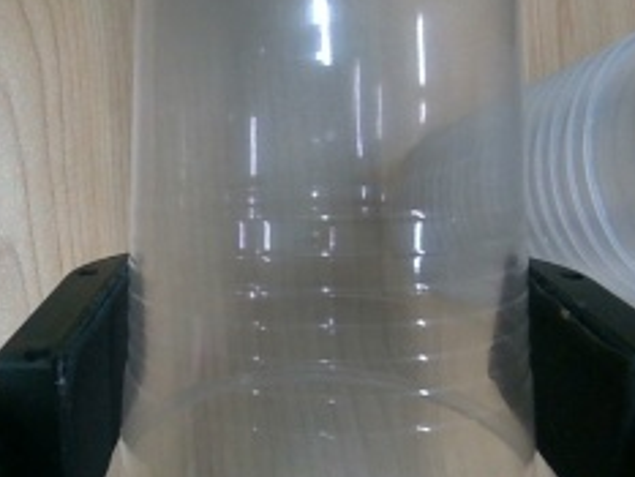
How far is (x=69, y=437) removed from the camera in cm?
6.7

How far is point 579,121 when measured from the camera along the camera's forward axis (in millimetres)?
147

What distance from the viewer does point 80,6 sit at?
19.1 centimetres

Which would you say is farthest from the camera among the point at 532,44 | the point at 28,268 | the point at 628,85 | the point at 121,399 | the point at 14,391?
the point at 532,44

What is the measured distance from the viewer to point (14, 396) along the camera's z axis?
0.212 ft

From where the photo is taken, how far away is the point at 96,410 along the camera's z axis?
0.075 metres

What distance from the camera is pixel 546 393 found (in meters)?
0.090

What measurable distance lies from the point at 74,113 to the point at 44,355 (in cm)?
14.0

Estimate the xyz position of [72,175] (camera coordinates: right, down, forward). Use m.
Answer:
(-0.078, -0.020, 0.184)

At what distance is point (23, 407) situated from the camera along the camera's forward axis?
65 millimetres

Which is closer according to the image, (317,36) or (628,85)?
(317,36)

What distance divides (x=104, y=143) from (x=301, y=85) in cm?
12.8

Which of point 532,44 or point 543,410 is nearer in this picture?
point 543,410

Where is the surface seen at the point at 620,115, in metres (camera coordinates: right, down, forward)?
(0.066, -0.027, 0.139)

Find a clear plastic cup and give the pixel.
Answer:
(325, 216)

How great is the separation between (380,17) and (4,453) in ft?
0.236

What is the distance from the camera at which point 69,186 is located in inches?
7.19
